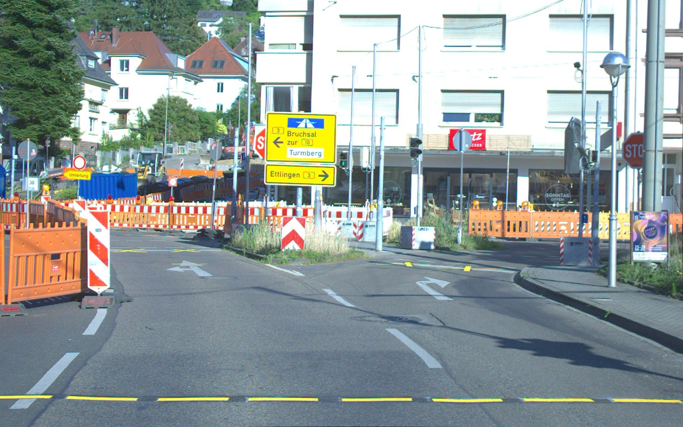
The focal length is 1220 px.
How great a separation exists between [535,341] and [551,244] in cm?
2532

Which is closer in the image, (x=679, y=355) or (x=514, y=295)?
(x=679, y=355)

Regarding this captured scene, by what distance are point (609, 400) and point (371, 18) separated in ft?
136

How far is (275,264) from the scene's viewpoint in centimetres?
2559

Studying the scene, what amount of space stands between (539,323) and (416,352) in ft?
12.0

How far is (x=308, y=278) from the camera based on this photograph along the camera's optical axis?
2158cm

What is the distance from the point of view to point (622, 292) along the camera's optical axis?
18592 millimetres

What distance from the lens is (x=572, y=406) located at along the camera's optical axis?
8964mm

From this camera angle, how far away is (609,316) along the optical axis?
619 inches

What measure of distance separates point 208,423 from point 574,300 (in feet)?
35.5

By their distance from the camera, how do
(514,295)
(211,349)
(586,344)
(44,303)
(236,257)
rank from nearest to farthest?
1. (211,349)
2. (586,344)
3. (44,303)
4. (514,295)
5. (236,257)

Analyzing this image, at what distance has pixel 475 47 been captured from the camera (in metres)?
48.9

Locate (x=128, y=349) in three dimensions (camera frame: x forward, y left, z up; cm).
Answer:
(1174, 203, -134)

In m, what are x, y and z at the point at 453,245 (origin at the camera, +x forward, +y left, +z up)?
(32.90, -3.09, -0.98)

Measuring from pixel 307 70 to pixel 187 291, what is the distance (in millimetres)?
32488

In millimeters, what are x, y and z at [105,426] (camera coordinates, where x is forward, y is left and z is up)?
(7980, 1530, -1412)

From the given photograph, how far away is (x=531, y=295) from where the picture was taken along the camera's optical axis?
19459 mm

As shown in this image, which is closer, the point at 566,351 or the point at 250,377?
the point at 250,377

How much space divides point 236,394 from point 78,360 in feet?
7.22

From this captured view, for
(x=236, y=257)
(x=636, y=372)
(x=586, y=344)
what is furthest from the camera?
(x=236, y=257)

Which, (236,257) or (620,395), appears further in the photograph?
(236,257)

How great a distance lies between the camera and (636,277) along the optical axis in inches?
812

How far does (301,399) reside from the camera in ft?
30.2
